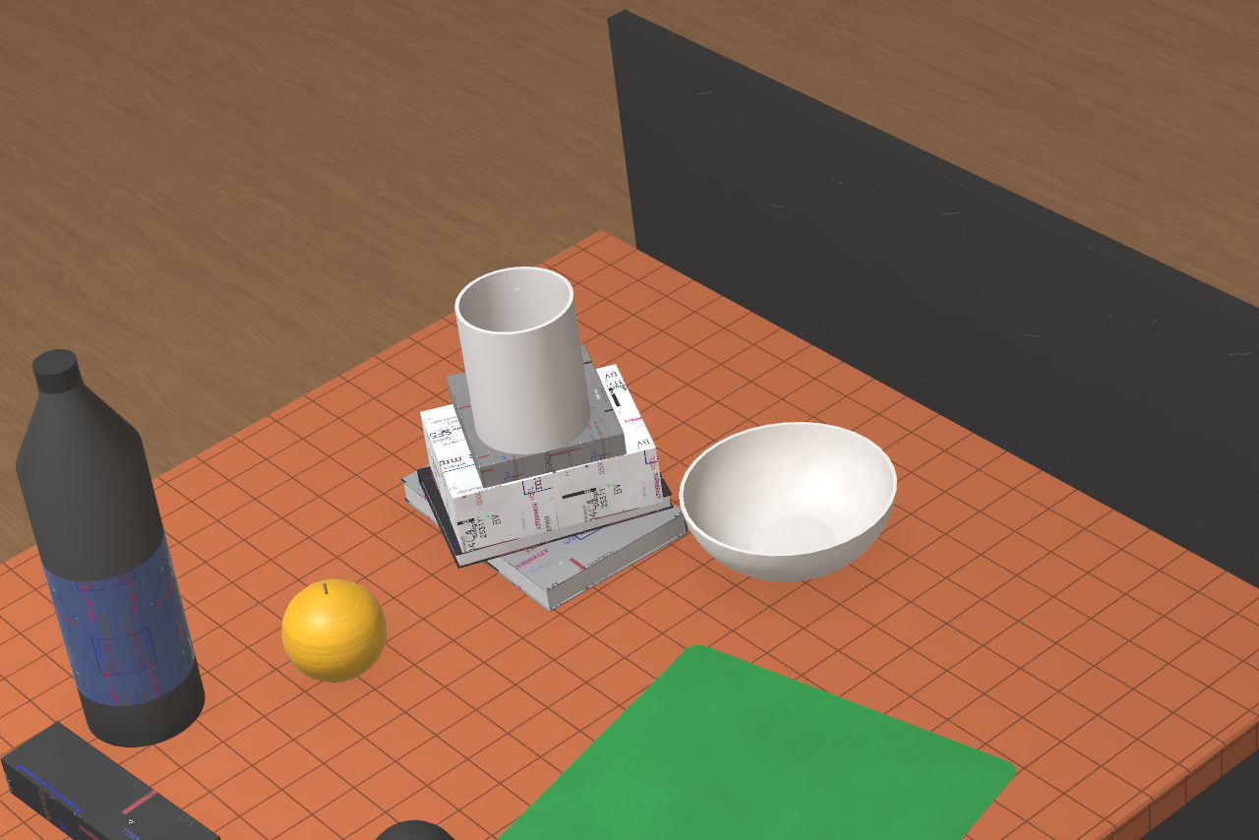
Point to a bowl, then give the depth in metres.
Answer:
[789, 500], 2.396 metres

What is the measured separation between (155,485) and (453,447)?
29.2cm

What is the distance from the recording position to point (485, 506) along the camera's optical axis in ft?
7.629

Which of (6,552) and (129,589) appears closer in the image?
(129,589)

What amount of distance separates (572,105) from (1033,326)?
226.6 centimetres

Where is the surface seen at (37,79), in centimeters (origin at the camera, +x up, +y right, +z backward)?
(52.8, -91.6, -484.4)

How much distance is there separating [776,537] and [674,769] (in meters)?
0.258

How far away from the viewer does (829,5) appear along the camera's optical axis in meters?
4.761

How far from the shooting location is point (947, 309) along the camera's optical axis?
2.481m

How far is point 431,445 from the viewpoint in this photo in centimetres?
238.1

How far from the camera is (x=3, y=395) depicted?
4.151 m

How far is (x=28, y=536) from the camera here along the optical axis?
3.894m

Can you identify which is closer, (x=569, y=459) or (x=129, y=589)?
(x=129, y=589)

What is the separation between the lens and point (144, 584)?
218.5 centimetres

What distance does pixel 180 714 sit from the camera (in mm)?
2259

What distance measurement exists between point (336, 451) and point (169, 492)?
137mm

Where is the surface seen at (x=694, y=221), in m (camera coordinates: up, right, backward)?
(0.172, 0.057, -2.710)

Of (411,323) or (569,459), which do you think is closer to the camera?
(569,459)
